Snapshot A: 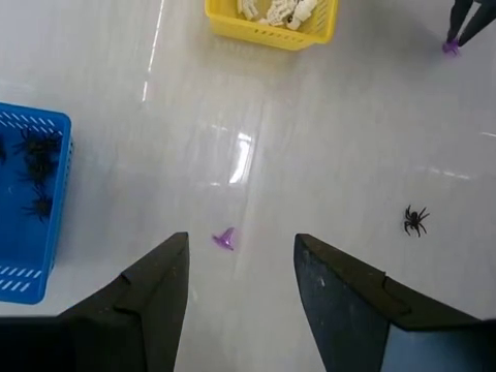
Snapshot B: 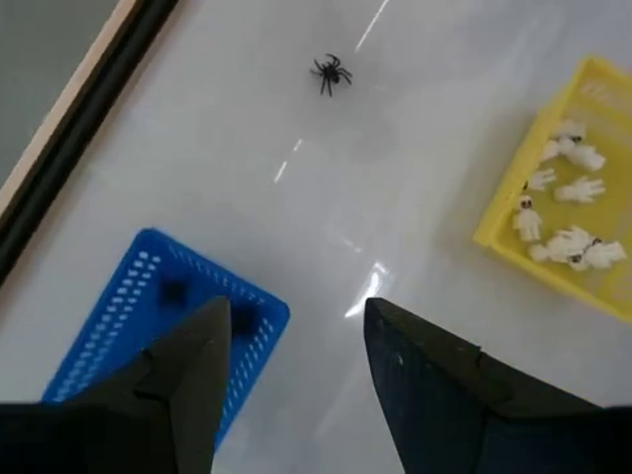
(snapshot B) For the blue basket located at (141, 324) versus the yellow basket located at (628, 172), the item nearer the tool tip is the blue basket.
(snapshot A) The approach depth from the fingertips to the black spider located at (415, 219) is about 9.1 in.
